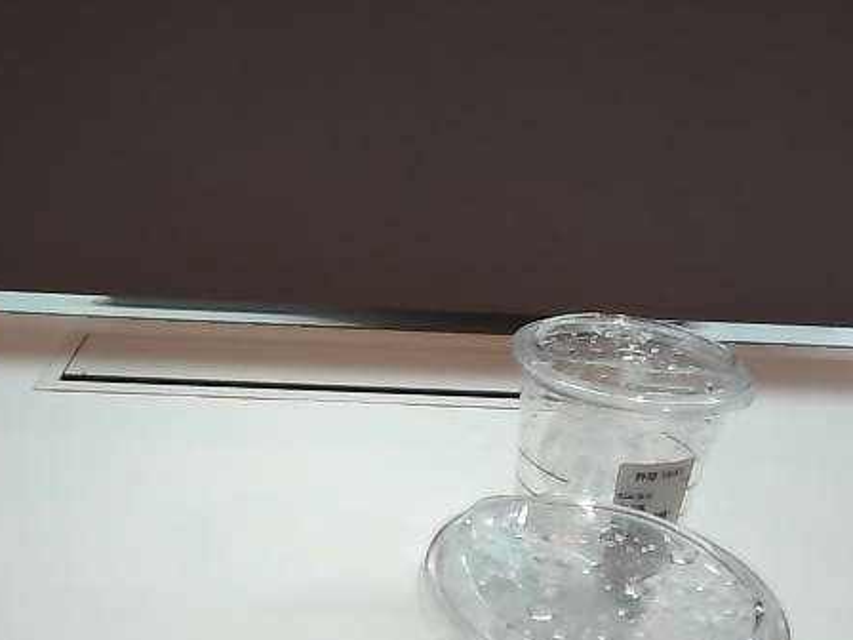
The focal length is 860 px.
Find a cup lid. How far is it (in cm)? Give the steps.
Location: (606, 359)
Edge pixels: (512, 343), (750, 383)
Size in pixels = √((750 - 512)² + (383 - 343)²) = 241 px
Physical size ≈ 9.5 cm
Distance from the camera = focal length × physical size / size in pixels = 860 × 9.5 / 241 = 33.9 cm
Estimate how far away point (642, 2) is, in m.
0.62
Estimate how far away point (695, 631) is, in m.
0.22
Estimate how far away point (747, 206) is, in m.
0.69
